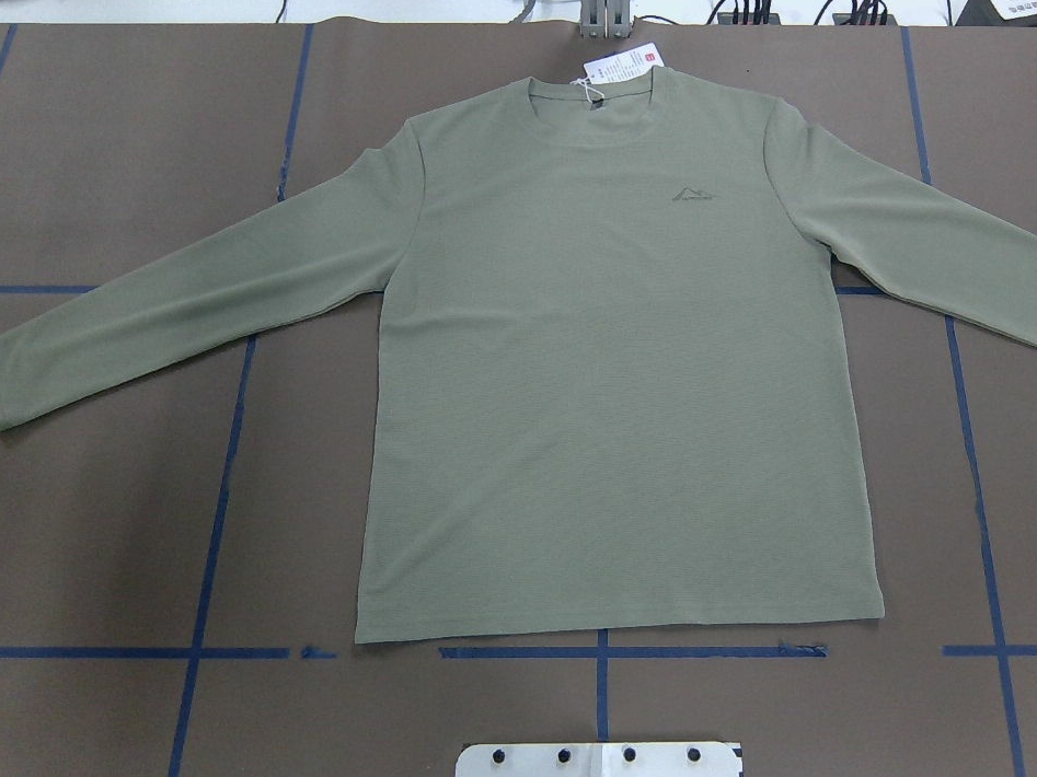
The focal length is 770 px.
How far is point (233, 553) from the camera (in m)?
0.788
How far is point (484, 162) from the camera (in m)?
0.960
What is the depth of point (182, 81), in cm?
99.5
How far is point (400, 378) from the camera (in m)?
0.852
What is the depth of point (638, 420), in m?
0.842
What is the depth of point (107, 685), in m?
0.737
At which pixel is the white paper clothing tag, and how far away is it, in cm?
(640, 59), 102.1 cm
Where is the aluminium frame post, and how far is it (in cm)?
(603, 13), 99.1 cm
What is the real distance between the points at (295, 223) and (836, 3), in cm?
86.4
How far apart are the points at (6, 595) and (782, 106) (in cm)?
101.5
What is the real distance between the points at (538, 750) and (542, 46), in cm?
85.1
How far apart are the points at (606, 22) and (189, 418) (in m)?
0.701
